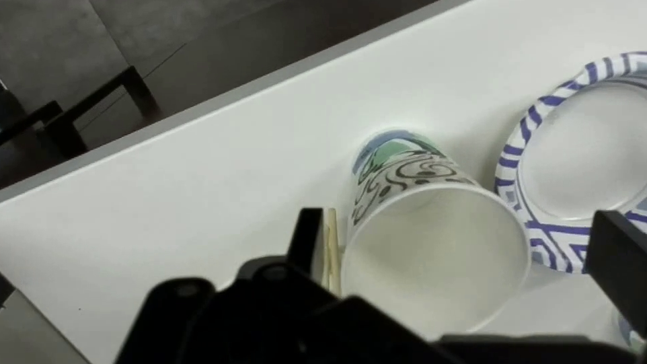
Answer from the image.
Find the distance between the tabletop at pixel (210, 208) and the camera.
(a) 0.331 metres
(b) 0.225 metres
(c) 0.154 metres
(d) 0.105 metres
a
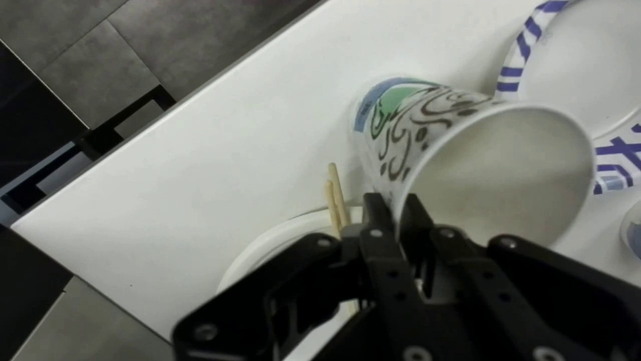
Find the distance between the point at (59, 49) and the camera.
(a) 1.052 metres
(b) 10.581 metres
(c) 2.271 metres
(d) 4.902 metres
a
